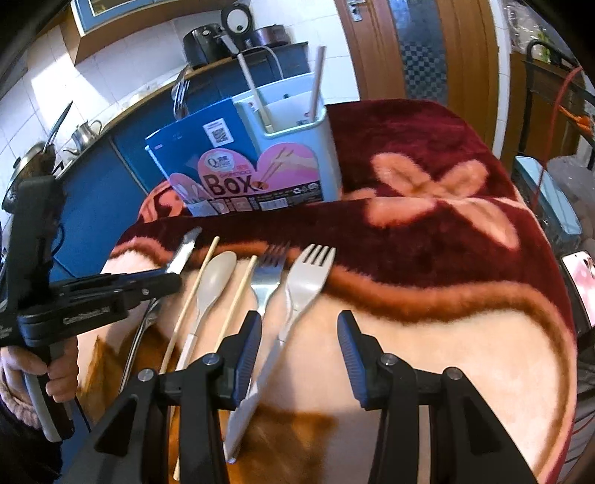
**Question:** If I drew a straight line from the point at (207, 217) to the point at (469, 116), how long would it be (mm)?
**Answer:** 1443 mm

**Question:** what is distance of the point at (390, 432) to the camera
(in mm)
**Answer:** 45 mm

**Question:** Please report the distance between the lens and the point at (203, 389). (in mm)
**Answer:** 61 mm

